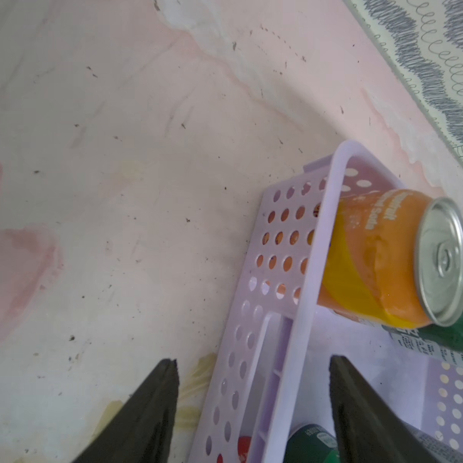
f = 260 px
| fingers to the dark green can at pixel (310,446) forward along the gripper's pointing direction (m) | 0.042 |
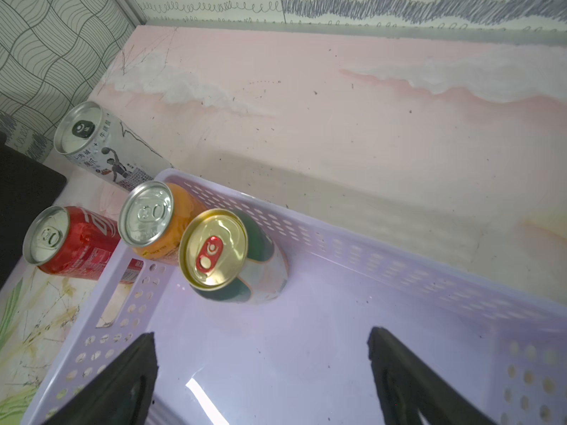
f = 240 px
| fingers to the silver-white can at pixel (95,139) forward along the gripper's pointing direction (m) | 0.148 |
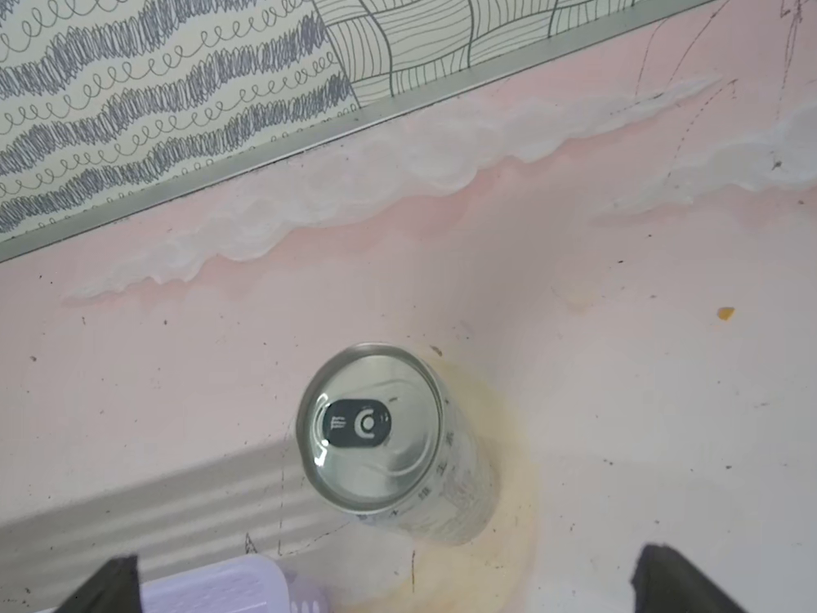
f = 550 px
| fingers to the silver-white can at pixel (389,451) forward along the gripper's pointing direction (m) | 0.077 |
